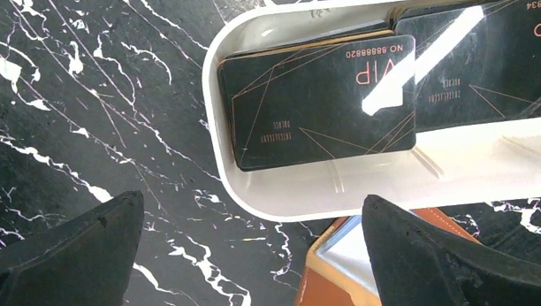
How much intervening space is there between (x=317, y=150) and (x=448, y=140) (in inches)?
4.39

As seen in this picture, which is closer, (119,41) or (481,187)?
(481,187)

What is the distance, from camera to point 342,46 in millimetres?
170

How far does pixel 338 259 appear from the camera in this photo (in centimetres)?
29.1

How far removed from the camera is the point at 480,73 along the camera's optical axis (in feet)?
0.596

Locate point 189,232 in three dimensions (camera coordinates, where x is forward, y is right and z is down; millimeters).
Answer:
(292, -62, 61)

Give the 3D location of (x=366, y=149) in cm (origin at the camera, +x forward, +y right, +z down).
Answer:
(18.7, 4.6, -0.1)

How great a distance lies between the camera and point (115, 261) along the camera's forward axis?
4.68 inches

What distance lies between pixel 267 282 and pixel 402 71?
20.4cm

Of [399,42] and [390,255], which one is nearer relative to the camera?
[390,255]

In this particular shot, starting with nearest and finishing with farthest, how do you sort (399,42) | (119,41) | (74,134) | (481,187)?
(399,42), (481,187), (119,41), (74,134)

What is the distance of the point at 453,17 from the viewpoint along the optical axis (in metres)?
0.172

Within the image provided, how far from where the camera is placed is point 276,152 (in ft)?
0.618

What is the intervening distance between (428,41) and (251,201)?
4.39 inches

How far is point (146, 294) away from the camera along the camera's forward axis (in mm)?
316

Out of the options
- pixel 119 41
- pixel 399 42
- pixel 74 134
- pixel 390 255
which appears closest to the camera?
pixel 390 255

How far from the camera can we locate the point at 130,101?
256 millimetres

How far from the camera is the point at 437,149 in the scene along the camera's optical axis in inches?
9.49

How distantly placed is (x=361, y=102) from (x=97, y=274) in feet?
0.426

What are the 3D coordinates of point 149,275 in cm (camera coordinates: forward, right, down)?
(30.8, -9.9, 10.1)

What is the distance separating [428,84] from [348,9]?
0.053m

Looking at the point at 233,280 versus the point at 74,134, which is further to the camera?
the point at 233,280

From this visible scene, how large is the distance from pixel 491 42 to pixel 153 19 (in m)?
0.186
